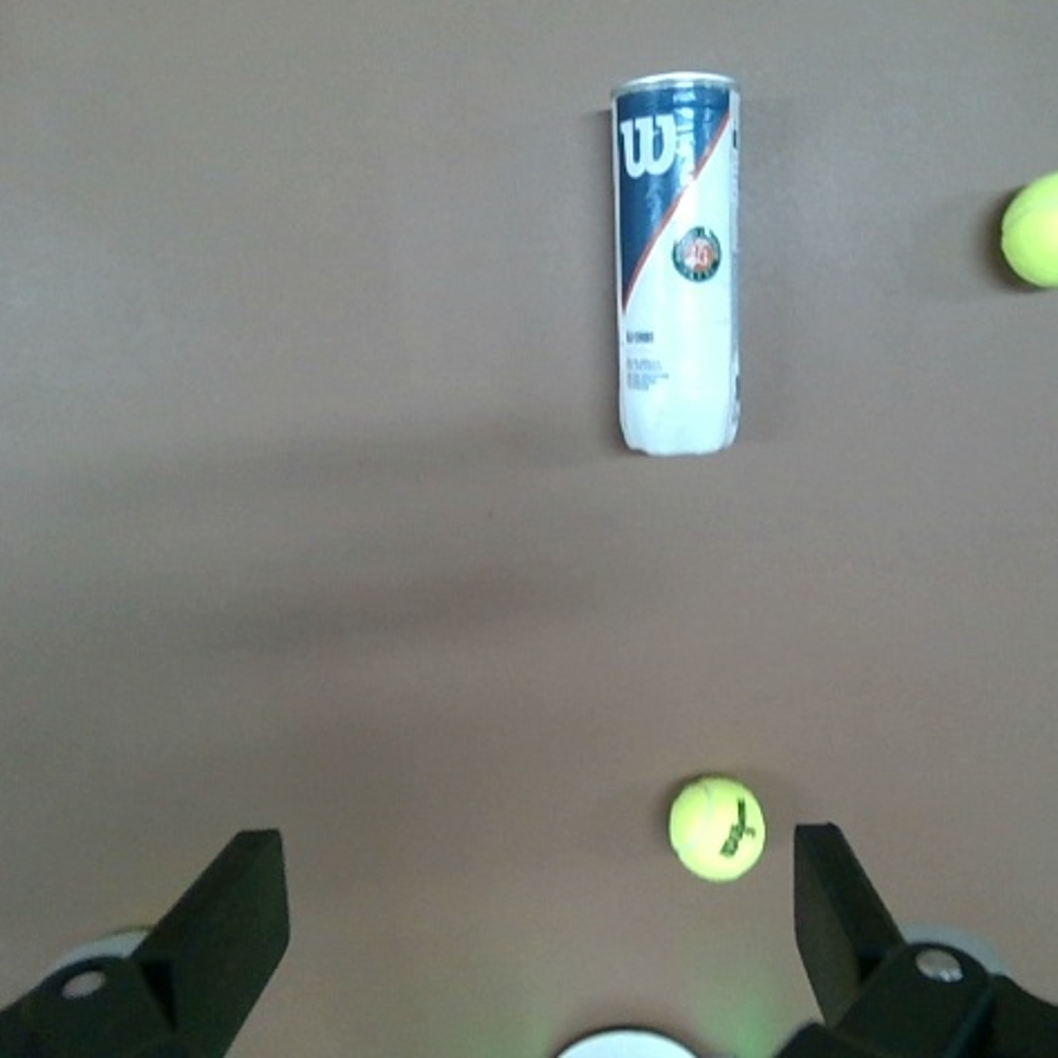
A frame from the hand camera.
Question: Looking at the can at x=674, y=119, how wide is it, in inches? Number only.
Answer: 2.7

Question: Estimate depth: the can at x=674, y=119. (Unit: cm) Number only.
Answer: 46.8

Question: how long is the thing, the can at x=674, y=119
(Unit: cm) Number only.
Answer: 20.9

